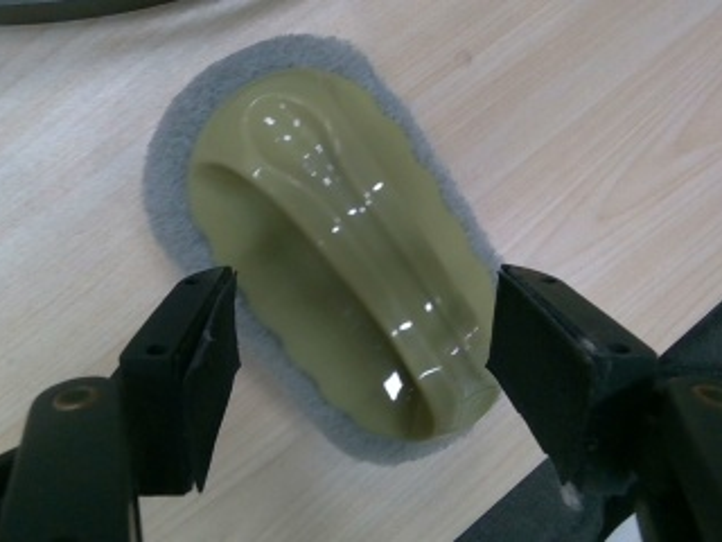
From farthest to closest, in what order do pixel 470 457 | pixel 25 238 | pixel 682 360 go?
pixel 682 360, pixel 470 457, pixel 25 238

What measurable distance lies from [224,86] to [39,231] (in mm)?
69

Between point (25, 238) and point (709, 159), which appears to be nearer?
point (25, 238)

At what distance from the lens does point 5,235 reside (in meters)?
0.131

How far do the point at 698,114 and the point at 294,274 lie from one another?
18.8 cm

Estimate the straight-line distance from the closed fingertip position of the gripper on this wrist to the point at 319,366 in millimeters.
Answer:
32

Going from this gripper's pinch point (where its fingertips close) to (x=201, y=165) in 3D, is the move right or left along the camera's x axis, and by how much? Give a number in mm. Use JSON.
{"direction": "left", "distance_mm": 36}

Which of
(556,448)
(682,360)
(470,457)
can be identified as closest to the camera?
(556,448)

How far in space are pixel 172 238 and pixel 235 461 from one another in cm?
8.6

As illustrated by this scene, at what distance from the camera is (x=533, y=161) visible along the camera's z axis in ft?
0.604

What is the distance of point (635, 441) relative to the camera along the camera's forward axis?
7.5cm

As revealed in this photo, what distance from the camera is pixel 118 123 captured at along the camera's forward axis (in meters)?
0.136

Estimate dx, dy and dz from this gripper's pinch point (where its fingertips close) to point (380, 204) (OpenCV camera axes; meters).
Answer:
(0.004, -0.021, -0.011)

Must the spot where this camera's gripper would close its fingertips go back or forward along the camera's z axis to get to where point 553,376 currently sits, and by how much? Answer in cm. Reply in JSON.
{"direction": "back", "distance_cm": 3.1}

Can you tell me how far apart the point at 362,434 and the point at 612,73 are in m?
0.159

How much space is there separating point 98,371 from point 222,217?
0.080m

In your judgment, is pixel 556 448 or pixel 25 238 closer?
pixel 556 448

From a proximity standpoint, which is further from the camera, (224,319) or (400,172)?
(400,172)

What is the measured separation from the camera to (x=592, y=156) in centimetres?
19.2

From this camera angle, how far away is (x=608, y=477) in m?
0.077

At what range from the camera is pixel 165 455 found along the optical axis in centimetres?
6.9

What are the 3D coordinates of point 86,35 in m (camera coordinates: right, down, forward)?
(-0.077, -0.066, 0.130)

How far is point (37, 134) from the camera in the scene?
13.0 centimetres

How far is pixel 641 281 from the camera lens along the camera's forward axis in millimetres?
210

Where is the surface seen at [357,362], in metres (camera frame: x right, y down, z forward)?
(-0.001, 0.024, 0.129)

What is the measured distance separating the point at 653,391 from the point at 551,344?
0.60 inches

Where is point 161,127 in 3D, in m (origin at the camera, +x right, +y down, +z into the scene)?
(-0.052, -0.037, 0.122)
